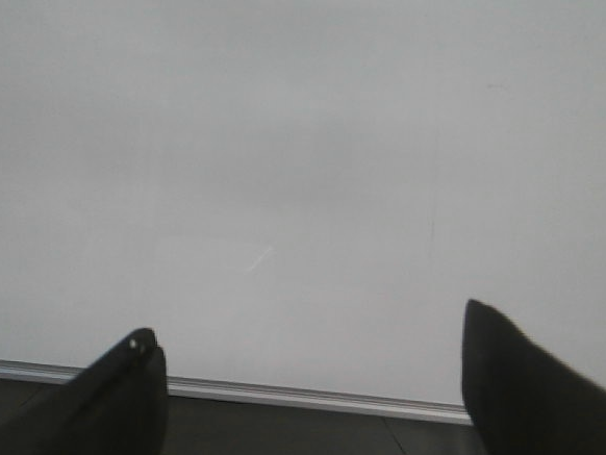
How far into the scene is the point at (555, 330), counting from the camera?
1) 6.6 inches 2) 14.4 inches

2

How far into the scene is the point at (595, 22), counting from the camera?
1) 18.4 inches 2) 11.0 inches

2

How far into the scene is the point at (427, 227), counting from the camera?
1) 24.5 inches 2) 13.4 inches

2

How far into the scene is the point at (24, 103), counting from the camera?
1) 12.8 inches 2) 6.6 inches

1

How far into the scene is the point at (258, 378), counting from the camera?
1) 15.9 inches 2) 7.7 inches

1

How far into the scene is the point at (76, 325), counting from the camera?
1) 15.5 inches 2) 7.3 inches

1

